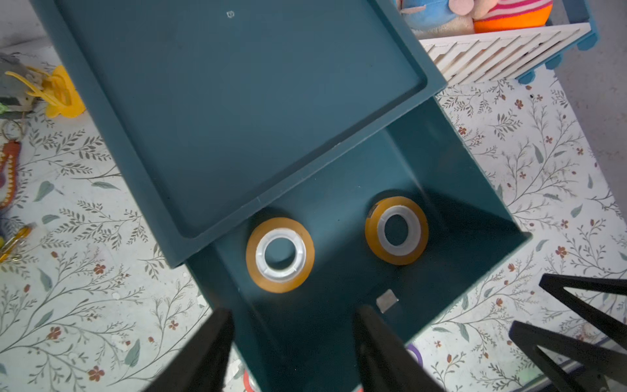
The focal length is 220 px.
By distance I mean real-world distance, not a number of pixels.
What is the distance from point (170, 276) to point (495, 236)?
367 millimetres

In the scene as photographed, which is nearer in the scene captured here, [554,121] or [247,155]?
[247,155]

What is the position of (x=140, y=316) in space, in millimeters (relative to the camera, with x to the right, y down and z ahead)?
(-217, 158, 303)

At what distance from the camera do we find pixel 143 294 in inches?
12.07

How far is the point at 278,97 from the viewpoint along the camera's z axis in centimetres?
12.9

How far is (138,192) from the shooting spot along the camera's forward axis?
0.112m

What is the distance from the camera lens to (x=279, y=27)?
0.135 m

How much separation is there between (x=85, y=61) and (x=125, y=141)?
50 mm

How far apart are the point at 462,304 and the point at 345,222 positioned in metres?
0.295

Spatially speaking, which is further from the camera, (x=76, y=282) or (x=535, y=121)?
(x=535, y=121)

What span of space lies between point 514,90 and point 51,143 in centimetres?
76.5

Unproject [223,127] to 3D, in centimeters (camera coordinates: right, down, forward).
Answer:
(-4.2, -3.5, 12.3)

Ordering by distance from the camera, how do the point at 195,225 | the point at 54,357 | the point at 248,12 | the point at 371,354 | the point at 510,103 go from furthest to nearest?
the point at 510,103 → the point at 54,357 → the point at 248,12 → the point at 195,225 → the point at 371,354

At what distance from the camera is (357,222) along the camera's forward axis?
0.641ft

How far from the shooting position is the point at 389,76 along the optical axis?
0.137m

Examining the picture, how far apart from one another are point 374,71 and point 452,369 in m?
0.414

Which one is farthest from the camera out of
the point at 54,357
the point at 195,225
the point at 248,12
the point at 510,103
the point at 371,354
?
the point at 510,103

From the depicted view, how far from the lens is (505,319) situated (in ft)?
1.129

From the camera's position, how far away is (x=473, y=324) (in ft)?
1.110

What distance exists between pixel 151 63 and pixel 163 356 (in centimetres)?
34.4

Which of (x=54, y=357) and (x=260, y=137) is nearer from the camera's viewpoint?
(x=260, y=137)

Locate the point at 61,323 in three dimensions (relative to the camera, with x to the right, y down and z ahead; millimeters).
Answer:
(-318, 164, 294)

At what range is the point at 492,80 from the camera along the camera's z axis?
38.4cm
